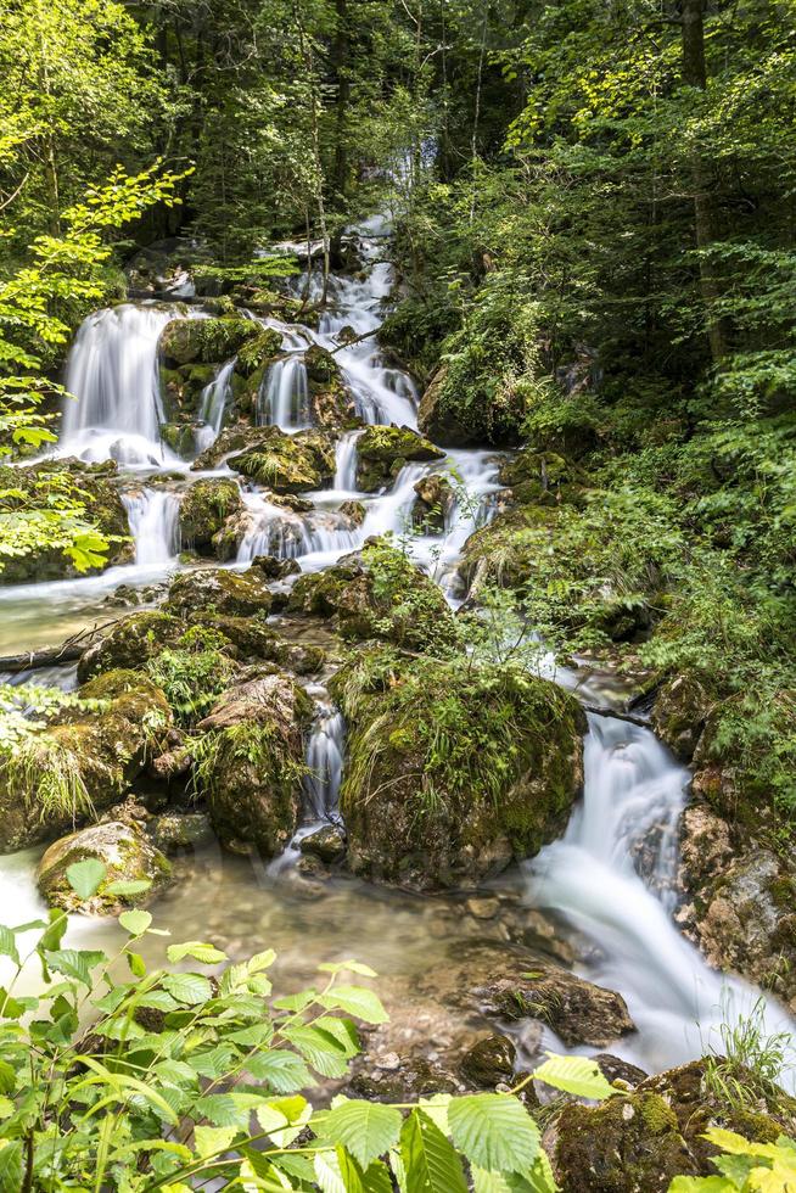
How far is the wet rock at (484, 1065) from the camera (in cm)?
296.5
